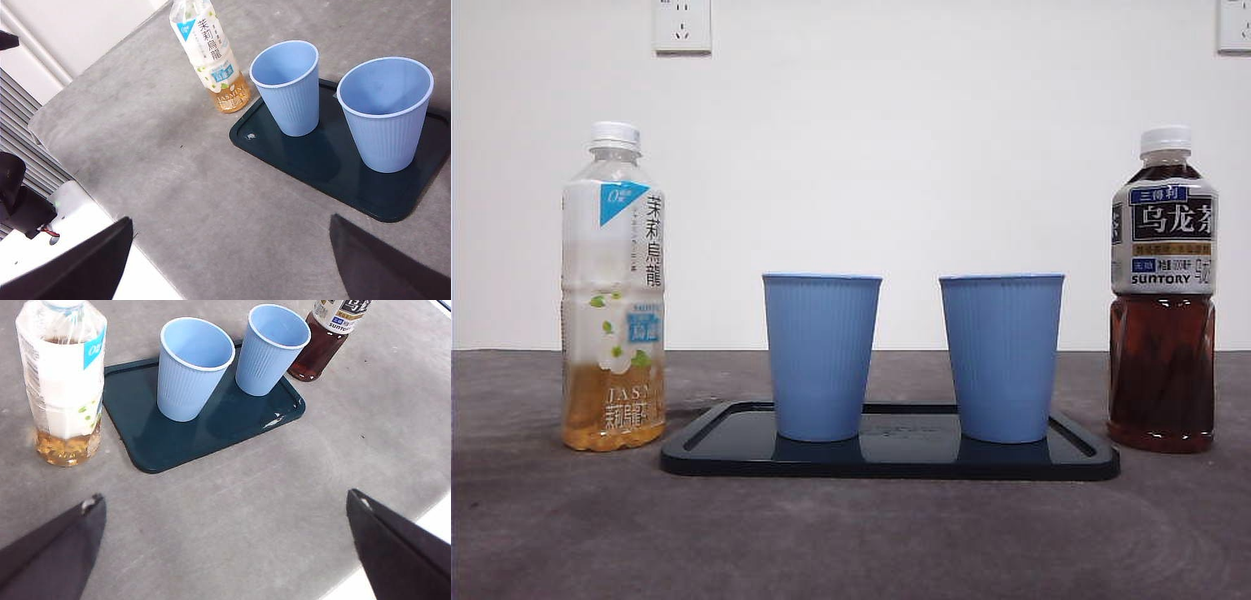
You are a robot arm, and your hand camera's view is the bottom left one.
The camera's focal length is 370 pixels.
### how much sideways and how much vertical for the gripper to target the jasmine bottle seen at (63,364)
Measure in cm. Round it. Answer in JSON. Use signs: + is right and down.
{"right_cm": -12, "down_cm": -1}

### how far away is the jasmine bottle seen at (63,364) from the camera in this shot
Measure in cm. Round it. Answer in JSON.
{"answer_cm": 28}

